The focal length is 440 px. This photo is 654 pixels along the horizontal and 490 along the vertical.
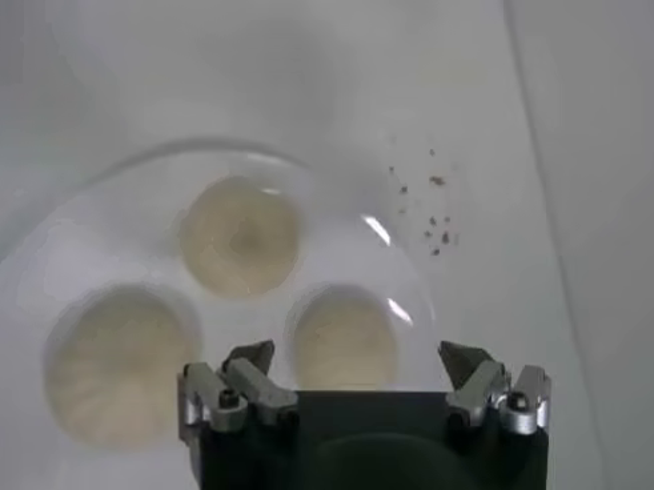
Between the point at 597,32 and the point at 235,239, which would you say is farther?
the point at 597,32

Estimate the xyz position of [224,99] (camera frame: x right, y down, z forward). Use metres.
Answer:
(-0.076, -0.109, 0.327)

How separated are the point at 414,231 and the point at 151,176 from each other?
0.687ft

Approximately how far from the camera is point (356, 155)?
35.8cm

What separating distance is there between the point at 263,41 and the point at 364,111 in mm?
97

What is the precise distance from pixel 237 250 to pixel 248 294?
32 mm

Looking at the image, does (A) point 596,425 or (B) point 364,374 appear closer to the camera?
(B) point 364,374

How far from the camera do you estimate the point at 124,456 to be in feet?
0.90

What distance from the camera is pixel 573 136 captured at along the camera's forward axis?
45.1 cm

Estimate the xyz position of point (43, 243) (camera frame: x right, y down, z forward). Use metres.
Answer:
(-0.171, -0.001, 0.265)

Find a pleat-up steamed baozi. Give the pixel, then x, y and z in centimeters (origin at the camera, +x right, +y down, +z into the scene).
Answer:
[344,337], at (1.4, 7.1, 33.6)

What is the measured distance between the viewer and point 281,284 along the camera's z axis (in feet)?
1.06

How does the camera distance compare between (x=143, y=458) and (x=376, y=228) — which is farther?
(x=376, y=228)

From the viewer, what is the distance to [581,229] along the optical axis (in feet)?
1.44

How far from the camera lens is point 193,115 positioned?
0.32 metres

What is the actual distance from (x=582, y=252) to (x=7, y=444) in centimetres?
49.3

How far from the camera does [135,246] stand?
29.0 cm

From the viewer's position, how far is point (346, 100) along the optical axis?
0.36 m
